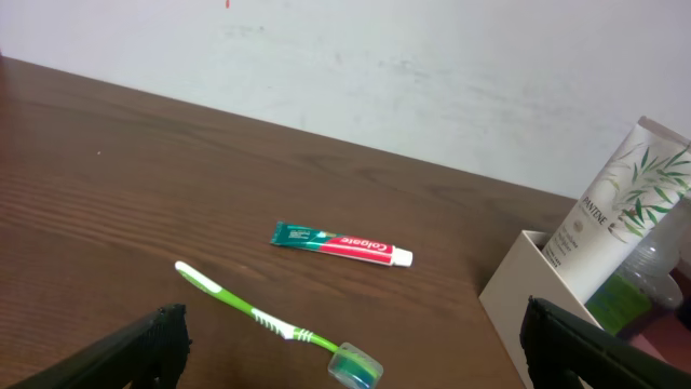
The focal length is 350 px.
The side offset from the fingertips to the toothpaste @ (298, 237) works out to 5 cm to the left.
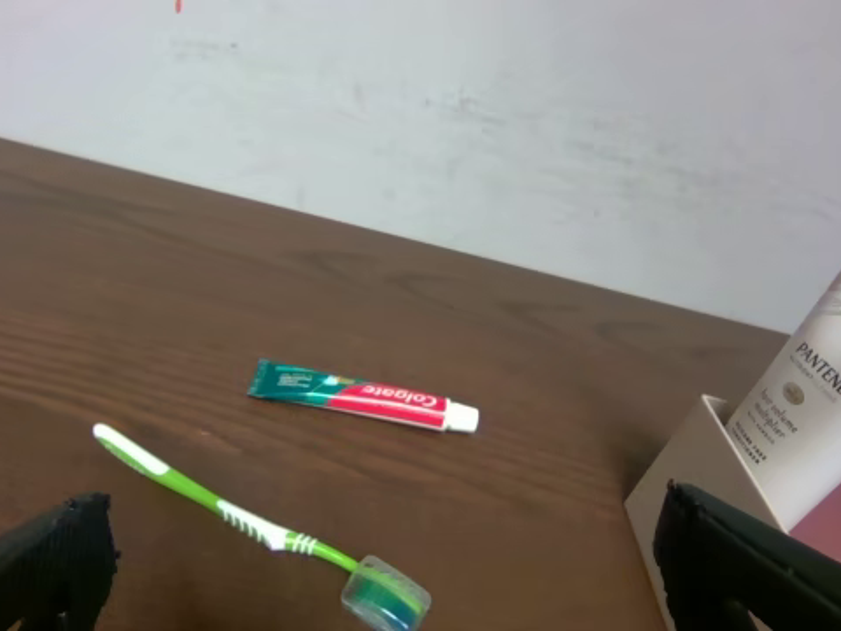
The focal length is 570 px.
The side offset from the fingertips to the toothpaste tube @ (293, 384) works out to 5 cm to the left.
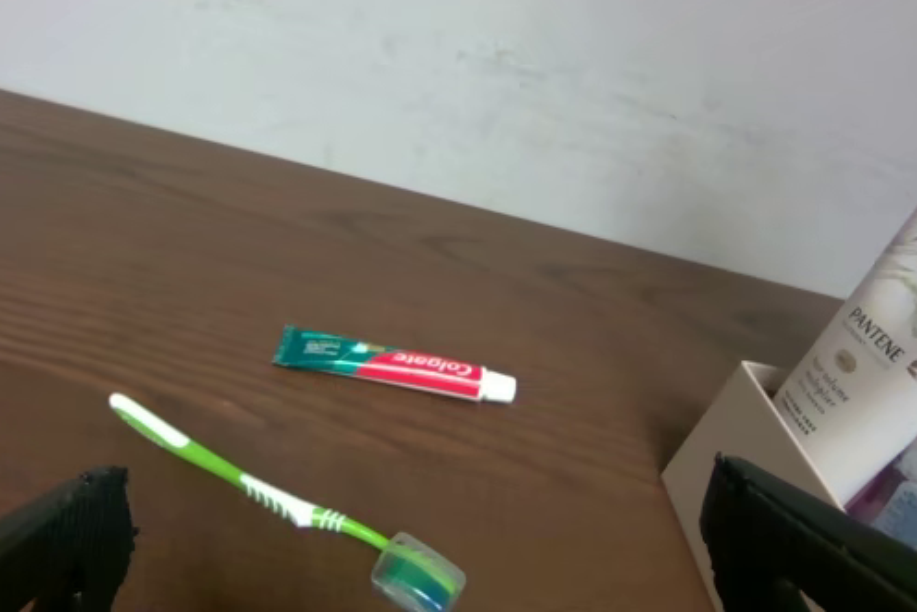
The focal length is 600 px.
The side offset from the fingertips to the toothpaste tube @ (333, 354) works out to 4 cm to the left.
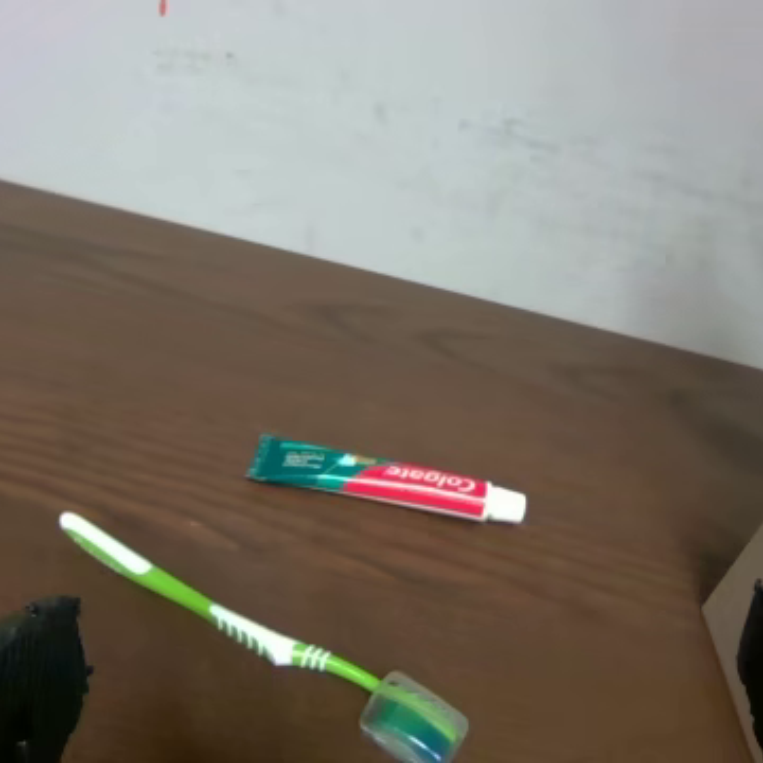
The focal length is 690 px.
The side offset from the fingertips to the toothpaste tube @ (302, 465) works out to 5 cm to the left.
